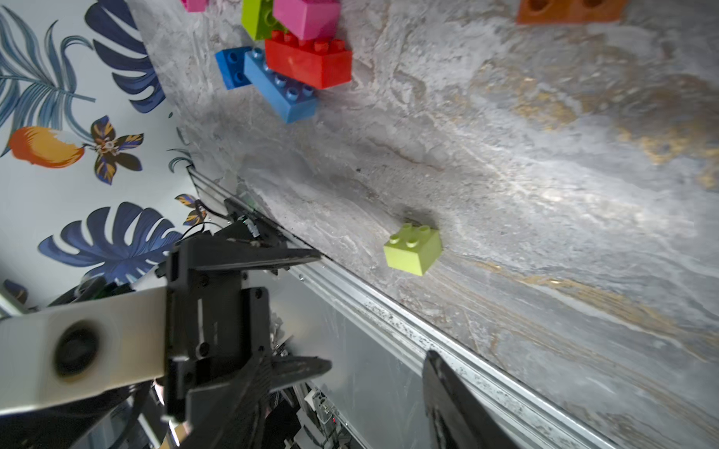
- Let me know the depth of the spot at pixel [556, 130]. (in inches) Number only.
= 5.1
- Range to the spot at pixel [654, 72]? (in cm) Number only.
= 10.3
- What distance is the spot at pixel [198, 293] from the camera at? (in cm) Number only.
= 16.4
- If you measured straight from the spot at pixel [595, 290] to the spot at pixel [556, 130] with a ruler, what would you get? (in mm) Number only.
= 87
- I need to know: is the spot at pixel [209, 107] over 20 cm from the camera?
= Yes
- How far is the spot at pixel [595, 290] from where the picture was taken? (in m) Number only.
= 0.151
